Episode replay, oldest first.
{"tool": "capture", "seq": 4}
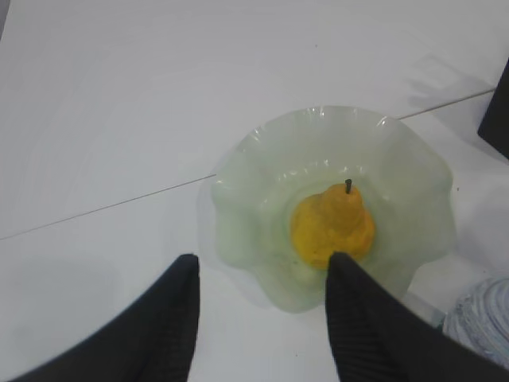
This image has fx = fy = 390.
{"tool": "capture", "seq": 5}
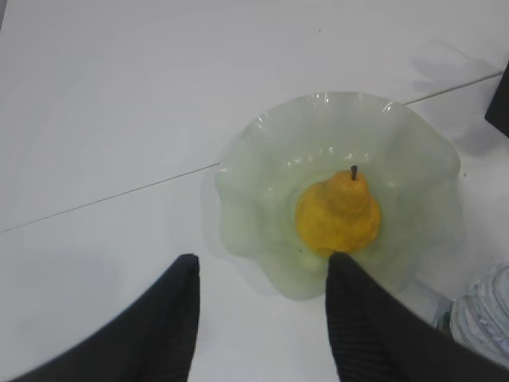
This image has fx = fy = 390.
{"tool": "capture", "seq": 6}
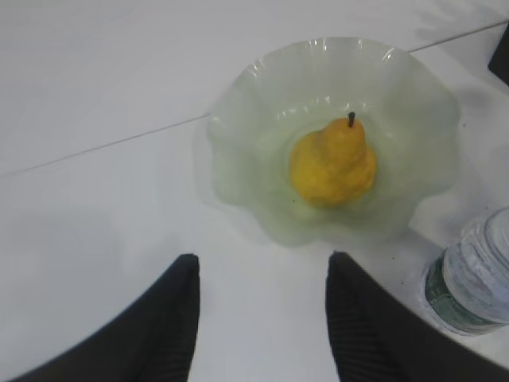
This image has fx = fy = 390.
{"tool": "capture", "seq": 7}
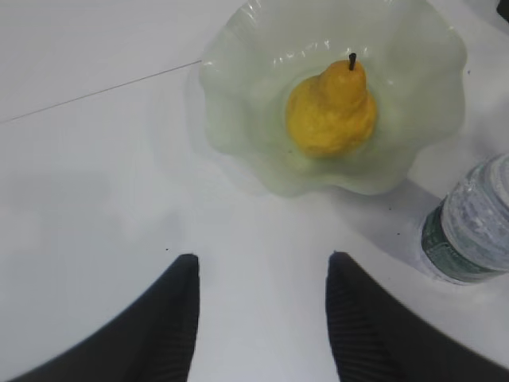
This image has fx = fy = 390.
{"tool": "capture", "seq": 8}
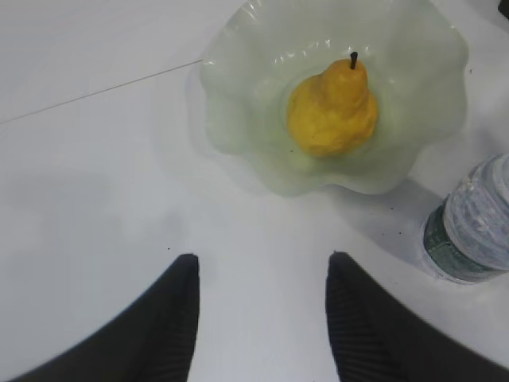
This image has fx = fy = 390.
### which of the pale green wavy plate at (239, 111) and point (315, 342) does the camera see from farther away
The pale green wavy plate at (239, 111) is the more distant one.

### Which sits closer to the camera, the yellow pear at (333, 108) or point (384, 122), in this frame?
The nearer one is the yellow pear at (333, 108).

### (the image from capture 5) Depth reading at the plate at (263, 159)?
I'd say 16.4 inches.

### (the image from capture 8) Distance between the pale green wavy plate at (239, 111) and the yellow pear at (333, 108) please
I get 3.9 inches.

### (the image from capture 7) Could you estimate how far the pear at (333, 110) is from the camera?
11.8 inches or so.

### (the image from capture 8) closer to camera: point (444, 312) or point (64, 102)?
Point (444, 312) is nearer the lens.

